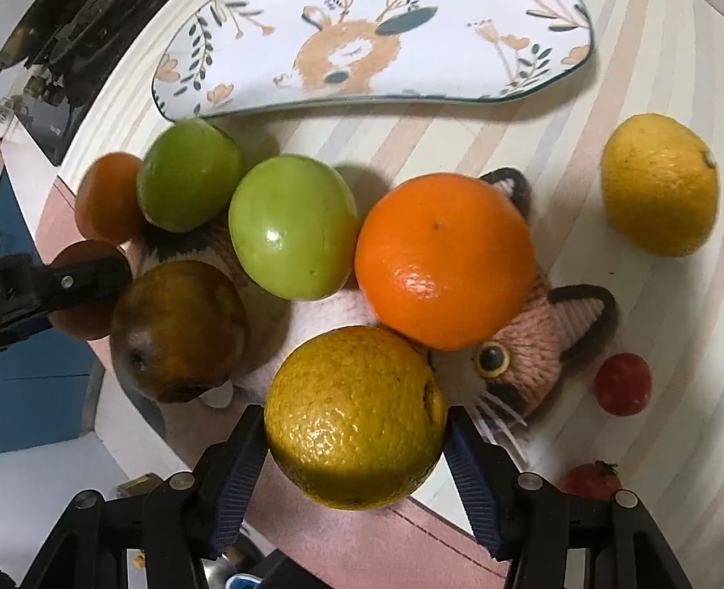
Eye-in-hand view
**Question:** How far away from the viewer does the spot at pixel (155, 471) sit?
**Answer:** 1.134 m

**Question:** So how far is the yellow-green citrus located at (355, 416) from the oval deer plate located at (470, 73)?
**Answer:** 0.163 m

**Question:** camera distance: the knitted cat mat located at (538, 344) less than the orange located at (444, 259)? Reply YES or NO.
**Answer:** NO

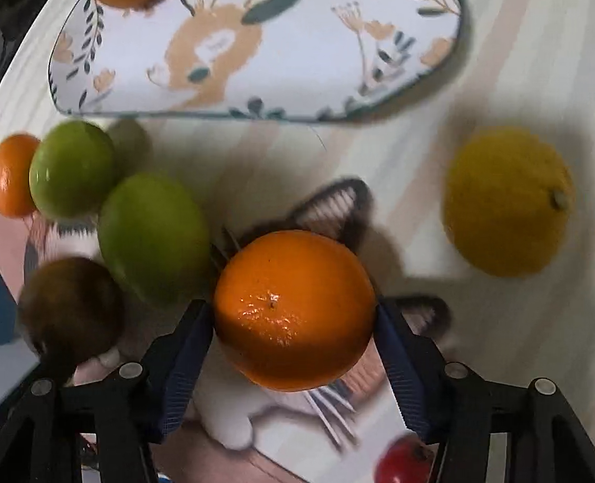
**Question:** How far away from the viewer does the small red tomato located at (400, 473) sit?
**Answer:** 0.119 m

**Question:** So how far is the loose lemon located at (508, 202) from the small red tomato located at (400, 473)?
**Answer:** 0.127 m

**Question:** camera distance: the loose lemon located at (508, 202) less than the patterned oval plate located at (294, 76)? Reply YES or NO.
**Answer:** YES

